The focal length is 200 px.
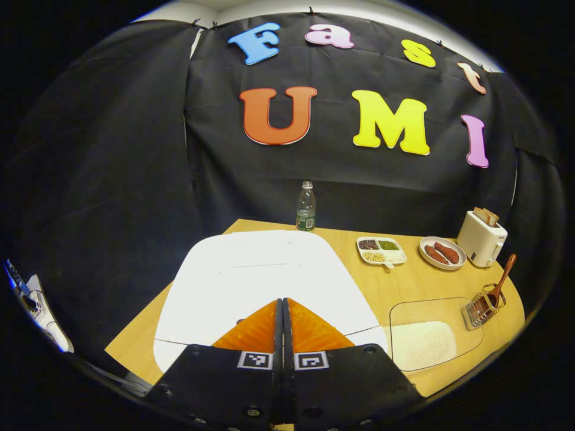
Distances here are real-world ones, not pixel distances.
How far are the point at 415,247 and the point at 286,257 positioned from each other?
0.514 metres

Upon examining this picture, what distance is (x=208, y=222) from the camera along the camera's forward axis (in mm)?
838

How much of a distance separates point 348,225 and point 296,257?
21.41 inches

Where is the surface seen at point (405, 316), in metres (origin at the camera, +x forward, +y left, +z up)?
(0.285, -0.245, -0.237)

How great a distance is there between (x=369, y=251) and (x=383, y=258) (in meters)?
0.055

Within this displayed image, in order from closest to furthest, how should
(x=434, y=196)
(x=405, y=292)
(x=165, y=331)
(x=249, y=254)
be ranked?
1. (x=165, y=331)
2. (x=249, y=254)
3. (x=405, y=292)
4. (x=434, y=196)

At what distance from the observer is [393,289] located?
373mm

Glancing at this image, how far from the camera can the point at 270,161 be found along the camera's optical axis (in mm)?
691

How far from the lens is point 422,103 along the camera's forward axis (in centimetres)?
49.4

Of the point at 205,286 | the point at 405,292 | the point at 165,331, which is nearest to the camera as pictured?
the point at 165,331

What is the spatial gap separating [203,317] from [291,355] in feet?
0.458

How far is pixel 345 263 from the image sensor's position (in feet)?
1.604

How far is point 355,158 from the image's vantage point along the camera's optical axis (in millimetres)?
654

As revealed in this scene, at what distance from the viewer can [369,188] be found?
68.2 centimetres

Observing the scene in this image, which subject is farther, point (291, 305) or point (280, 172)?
point (280, 172)

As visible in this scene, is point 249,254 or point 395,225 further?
point 395,225

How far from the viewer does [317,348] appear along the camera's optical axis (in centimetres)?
7.6

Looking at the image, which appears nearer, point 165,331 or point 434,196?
point 165,331

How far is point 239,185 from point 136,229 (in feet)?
1.508

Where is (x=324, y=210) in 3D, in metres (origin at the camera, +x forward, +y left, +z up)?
(0.745, -0.145, 0.023)

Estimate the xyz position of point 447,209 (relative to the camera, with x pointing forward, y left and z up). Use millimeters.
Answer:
(644, -726, 34)

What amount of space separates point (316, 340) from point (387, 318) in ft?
1.048

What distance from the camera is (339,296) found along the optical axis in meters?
0.189
